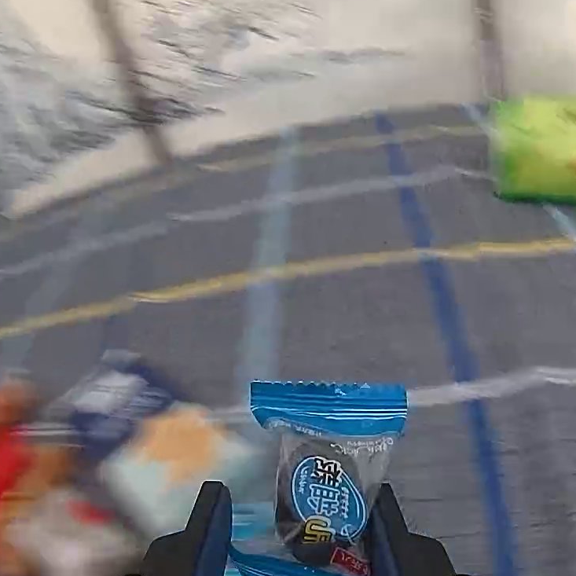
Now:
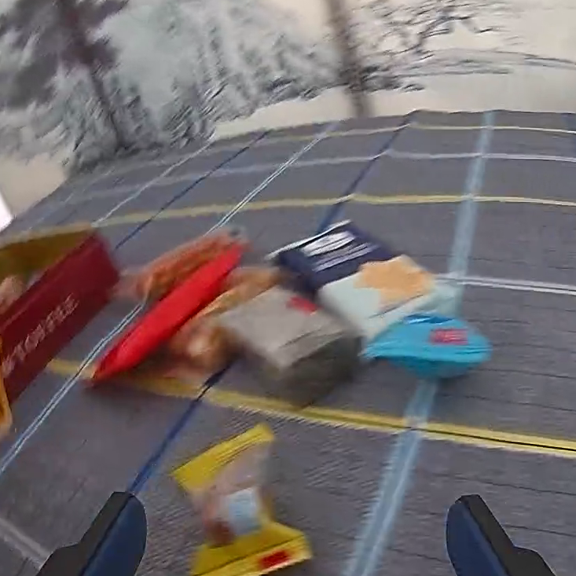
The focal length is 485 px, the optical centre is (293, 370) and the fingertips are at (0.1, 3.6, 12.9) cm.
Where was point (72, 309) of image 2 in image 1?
out of view
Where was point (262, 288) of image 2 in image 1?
[53, 474]
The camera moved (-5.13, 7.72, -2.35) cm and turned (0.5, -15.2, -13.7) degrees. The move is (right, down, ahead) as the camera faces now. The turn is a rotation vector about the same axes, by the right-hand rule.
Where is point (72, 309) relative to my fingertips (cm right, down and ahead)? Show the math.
Same point in image 1: out of view, so can't triangulate
Estimated depth ≈ 32.1 cm
Right of the camera ≈ -15.9 cm
Down from the camera ≈ -4.4 cm
Offset = (right, down, depth) - fingertips = (-15.9, -4.4, 32.1) - (0.1, 3.6, 12.9) = (-16.0, -8.0, 19.2) cm
If I closed now, would that point be between the fingertips? no
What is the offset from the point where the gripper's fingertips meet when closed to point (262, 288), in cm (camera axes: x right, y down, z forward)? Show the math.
Same point in image 1: (53, 474)
Lens distortion: large, but it has little effect on this depth
With the camera's turn undone = (53, 474) rotated by (-0.5, 15.2, 13.7) degrees = (180, 429)
Shift in y = 429 - 288 = 141 px
Pixels from centre = 429 - 370 = 59 px
Depth = (focal length · move down - pixels from centre · move ahead) / shift = (485 · 7.72 - 59 · (-2.35)) / 141 = (3744.2 - (-138.65)) / 141 = 3882.85 / 141 = 27.5 cm
Right of the camera = (x - centre x) · depth / focal length = (262 - 293) · 27.5 / 485 = -1.8 cm
Down from the camera = (y - centre y) · depth / focal length = (288 - 370) · 27.5 / 485 = -4.6 cm
Offset = (right, down, depth) - fingertips = (-1.8, -4.6, 27.5) - (0.1, 3.6, 12.9) = (-1.9, -8.2, 14.6) cm
If I closed now, would that point be between the fingertips? no
